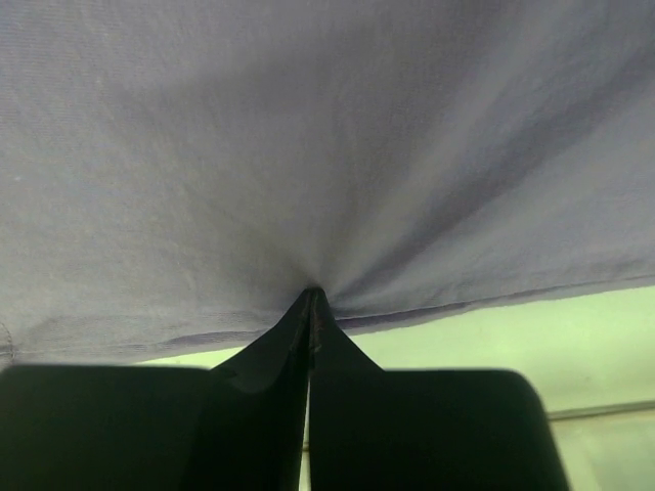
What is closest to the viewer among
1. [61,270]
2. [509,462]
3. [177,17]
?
[509,462]

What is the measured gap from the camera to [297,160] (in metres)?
0.10

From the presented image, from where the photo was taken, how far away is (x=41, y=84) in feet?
0.28

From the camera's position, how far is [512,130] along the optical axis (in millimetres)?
101

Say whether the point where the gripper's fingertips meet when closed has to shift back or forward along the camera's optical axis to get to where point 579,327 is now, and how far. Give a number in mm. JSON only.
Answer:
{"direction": "forward", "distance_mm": 32}

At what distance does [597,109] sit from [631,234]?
0.06 metres

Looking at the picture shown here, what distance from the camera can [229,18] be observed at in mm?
79

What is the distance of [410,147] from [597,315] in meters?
0.13

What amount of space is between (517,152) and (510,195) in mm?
15

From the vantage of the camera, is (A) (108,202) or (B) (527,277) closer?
(A) (108,202)

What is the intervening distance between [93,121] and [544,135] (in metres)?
0.11

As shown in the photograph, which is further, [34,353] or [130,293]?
[34,353]

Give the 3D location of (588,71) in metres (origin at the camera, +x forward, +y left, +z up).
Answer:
(0.090, -0.059, 0.040)

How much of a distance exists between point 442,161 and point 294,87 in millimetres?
43

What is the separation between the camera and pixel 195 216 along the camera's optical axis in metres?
0.12

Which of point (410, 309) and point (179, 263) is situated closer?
point (179, 263)

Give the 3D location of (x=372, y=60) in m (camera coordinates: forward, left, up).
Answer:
(0.086, -0.010, 0.041)

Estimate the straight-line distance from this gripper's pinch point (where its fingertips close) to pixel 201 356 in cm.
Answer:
6.7

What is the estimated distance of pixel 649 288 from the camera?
16.0 cm

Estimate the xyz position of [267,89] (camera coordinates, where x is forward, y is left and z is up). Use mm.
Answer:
(90, 13, 36)

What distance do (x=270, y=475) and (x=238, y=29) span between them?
82mm

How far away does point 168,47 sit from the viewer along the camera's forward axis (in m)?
0.08

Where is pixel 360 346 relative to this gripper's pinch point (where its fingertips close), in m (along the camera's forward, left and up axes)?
(0.034, -0.021, -0.028)

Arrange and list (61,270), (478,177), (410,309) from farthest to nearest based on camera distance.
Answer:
(410,309)
(61,270)
(478,177)

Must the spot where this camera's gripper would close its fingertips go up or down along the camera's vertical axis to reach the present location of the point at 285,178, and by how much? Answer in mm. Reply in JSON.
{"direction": "up", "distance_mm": 36}

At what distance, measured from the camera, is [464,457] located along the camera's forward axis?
3.0cm

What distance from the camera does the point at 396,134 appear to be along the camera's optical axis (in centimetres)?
9.9
